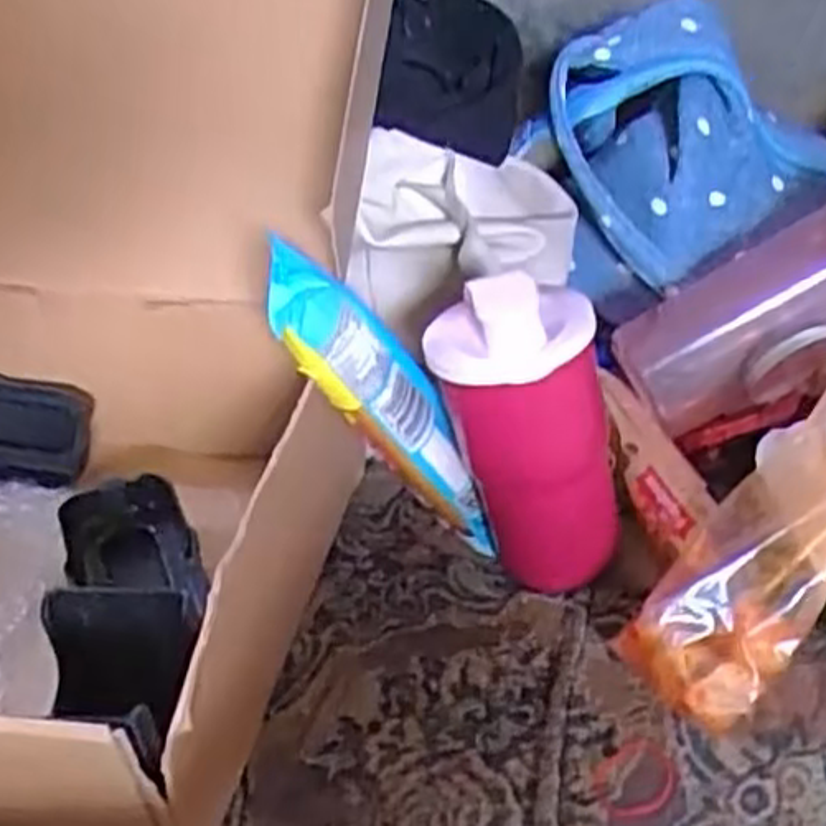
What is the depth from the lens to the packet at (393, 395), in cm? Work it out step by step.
Edge pixels: (266, 304), (494, 546)
Physical span across the view ≈ 15.4 cm
Span in pixels = √((494 − 266)² + (546 − 304)²) = 332 px
Focal length ≈ 1060 px
Depth = focal length × physical span / span in pixels = 1060 × 15.4 / 332 = 49.2 cm
